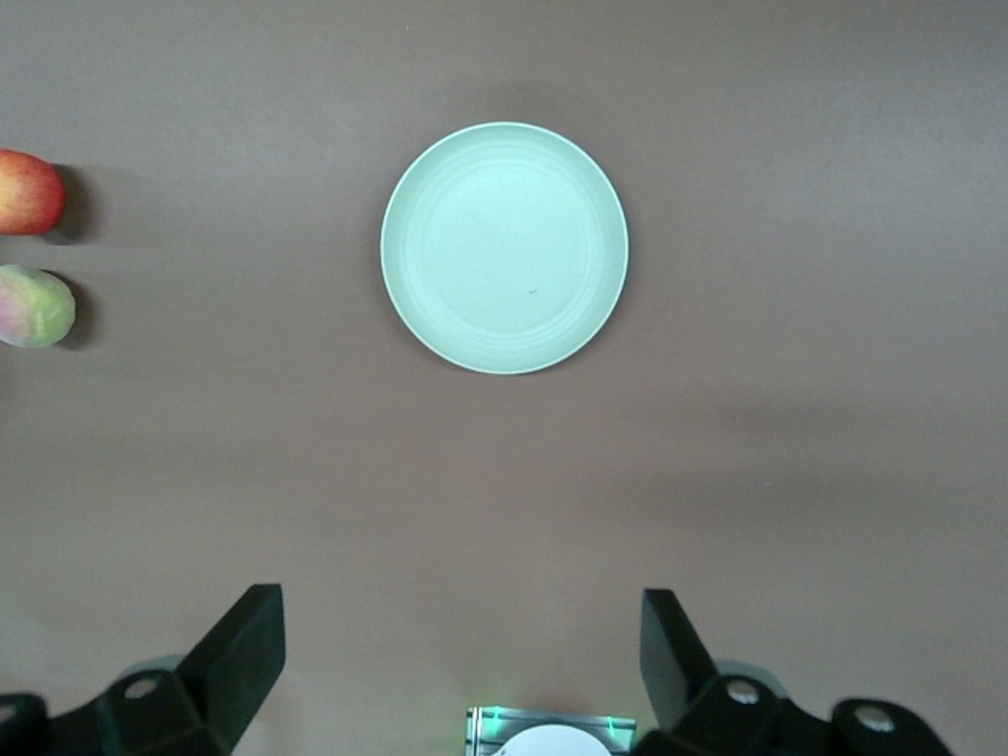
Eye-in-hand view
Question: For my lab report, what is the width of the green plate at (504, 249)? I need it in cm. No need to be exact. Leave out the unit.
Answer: 23

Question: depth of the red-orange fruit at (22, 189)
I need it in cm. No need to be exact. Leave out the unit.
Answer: 52

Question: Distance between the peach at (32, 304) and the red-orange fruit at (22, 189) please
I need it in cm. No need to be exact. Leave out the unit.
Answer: 10

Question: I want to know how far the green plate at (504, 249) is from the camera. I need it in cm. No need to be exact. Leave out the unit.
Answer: 57

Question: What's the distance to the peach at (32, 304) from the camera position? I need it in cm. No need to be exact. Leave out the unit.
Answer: 55

